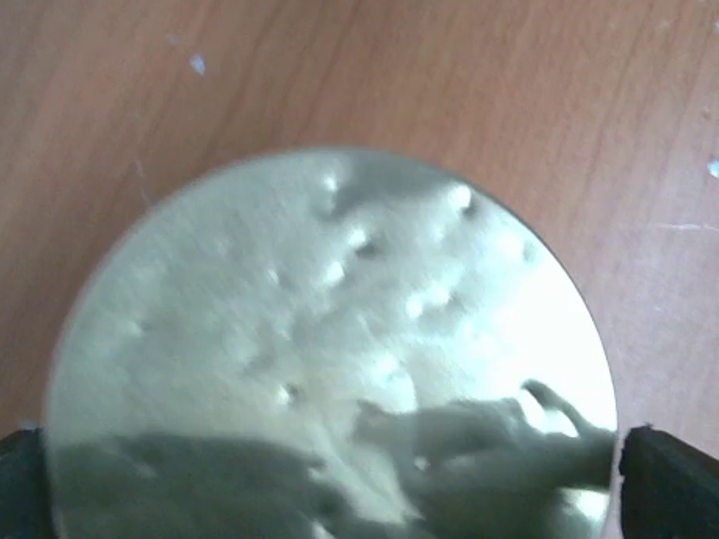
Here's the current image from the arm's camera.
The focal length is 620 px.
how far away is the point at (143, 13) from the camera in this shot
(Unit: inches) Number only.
6.1
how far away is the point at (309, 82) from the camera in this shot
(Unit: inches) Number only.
6.2
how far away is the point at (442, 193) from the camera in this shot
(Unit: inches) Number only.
3.5
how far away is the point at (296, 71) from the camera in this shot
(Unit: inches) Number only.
6.2
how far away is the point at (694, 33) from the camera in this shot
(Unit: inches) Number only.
6.7
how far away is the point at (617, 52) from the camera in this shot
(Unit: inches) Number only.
6.6
